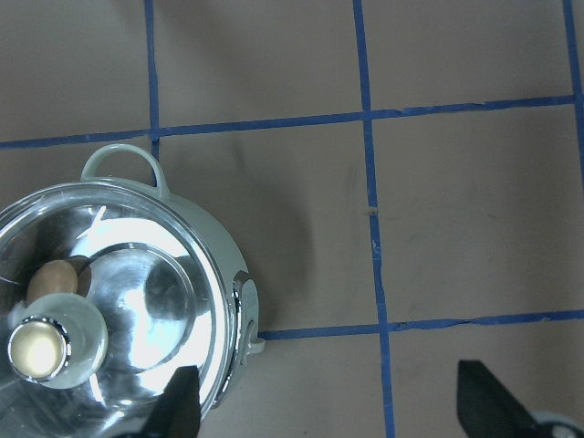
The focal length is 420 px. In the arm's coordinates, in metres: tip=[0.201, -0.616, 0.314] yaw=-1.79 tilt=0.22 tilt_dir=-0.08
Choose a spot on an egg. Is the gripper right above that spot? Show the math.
Egg: at (56, 276)
Going straight down, the gripper lands at: (315, 301)
Offset right in the picture ≈ -0.250 m
Offset up in the picture ≈ 0.034 m
Picture right, in the arm's axes = (cos(yaw), sin(yaw)) = (cos(-1.79), sin(-1.79)) = (-0.217, -0.976)
Picture up, in the arm's axes = (-sin(yaw), cos(yaw)) = (0.976, -0.217)
Move = offset right × picture right + offset up × picture up = -0.250 × (-0.217, -0.976) + 0.034 × (0.976, -0.217) = (0.087, 0.237) m
Target = tip + move = (0.201, -0.616) + (0.087, 0.237) = (0.288, -0.379) m
Length of the move = √(0.087² + 0.237²) = 0.252 m
Lined up (within 0.02 m)? 0.252 ≥ 0.02, so no
